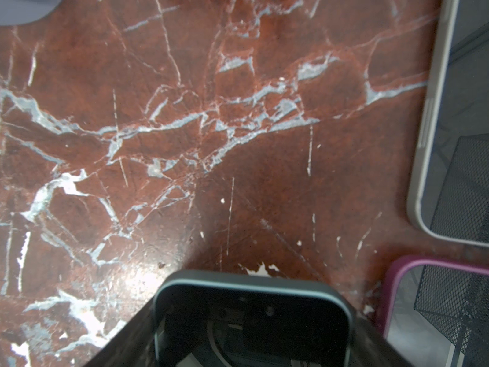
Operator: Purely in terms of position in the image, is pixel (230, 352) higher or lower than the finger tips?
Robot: In the image, pixel (230, 352) appears lower than the finger tips.
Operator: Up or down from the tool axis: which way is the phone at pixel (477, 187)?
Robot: Move the gripper up.
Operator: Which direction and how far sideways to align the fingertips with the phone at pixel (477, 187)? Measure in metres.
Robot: 0.093 m to the right, roughly.
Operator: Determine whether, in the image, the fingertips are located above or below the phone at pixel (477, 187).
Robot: In the image, the fingertips are below the phone at pixel (477, 187).
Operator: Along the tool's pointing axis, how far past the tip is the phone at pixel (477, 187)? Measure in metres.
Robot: Something like 0.010 m.
